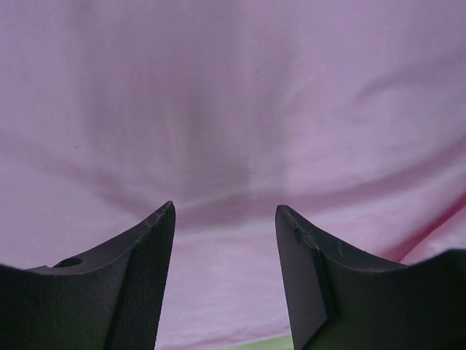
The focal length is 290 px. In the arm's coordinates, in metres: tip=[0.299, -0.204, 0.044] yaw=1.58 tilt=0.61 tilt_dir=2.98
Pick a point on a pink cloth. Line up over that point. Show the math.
Pink cloth: at (231, 109)
Where the gripper would land: (222, 193)
Offset right in the picture ≈ 0.006 m
Offset up in the picture ≈ 0.050 m
Picture right, in the arm's axes = (cos(yaw), sin(yaw)) = (cos(1.58), sin(1.58)) = (-0.009, 1.000)
Picture up, in the arm's axes = (-sin(yaw), cos(yaw)) = (-1.000, -0.009)
Move = offset right × picture right + offset up × picture up = 0.006 × (-0.009, 1.000) + 0.050 × (-1.000, -0.009) = (-0.050, 0.006) m
Goal = tip + move = (0.299, -0.204) + (-0.050, 0.006) = (0.249, -0.198) m
Distance to move = √((-0.050)² + 0.006²) = 0.050 m
Lined up before the move (within 0.02 m)? 0.050 ≥ 0.02, so no
